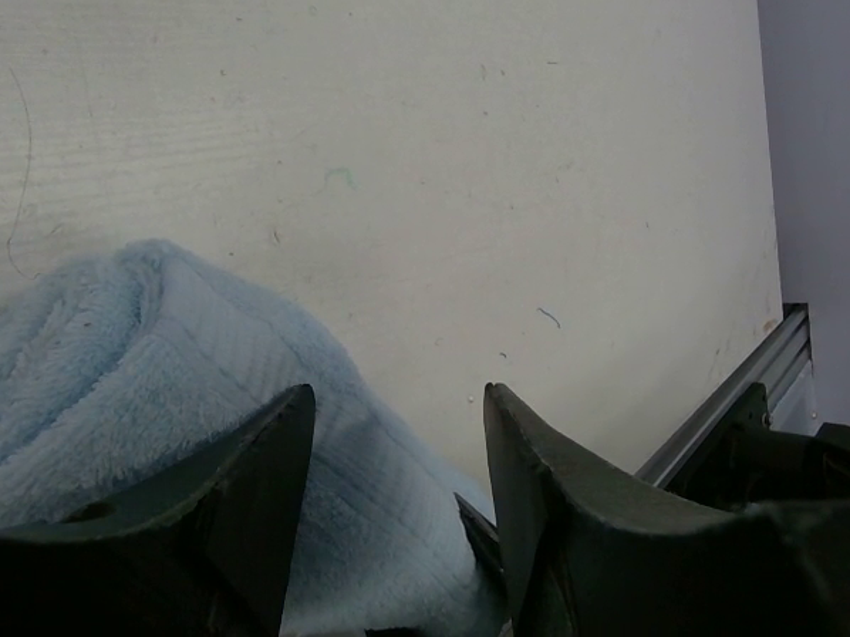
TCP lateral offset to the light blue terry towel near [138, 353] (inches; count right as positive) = -2.4
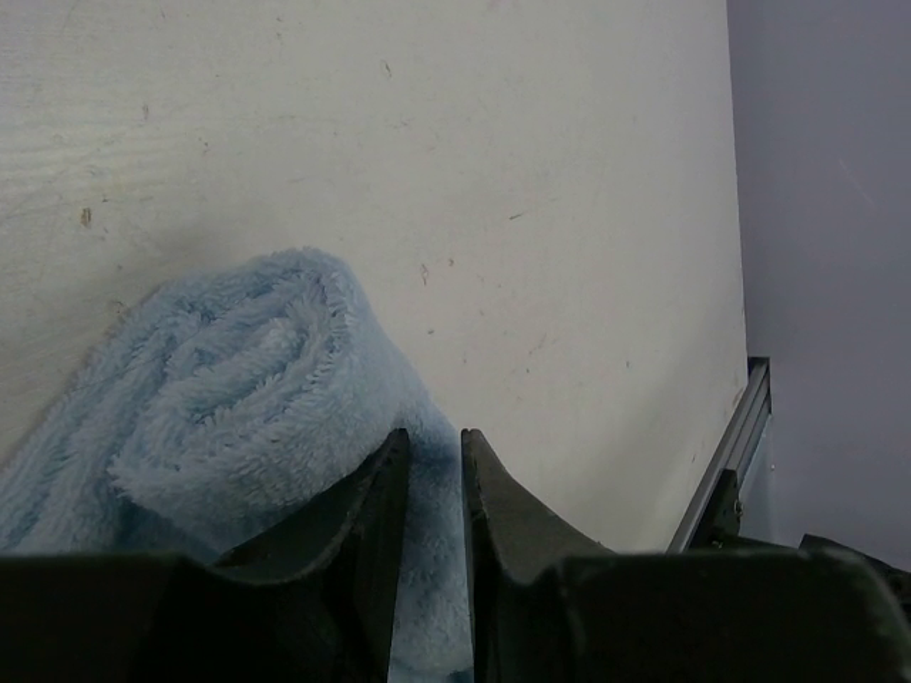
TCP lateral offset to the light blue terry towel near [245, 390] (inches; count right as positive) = -1.4
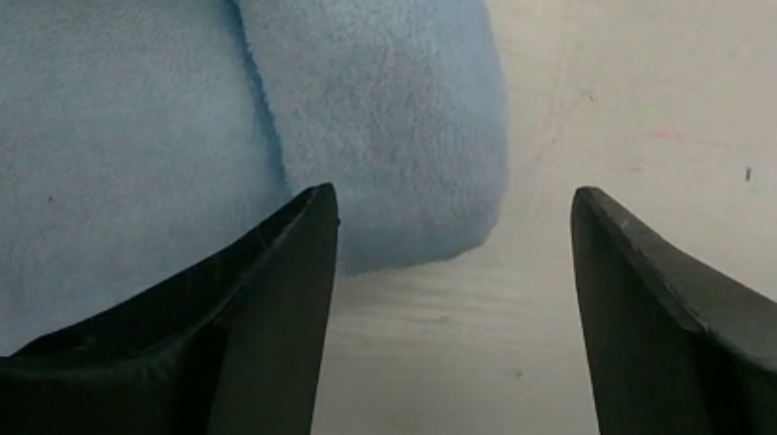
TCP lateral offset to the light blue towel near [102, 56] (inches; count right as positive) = -3.0
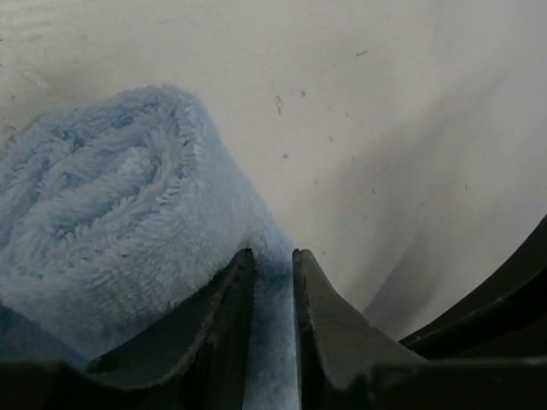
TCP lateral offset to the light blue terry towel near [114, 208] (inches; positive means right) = -1.3
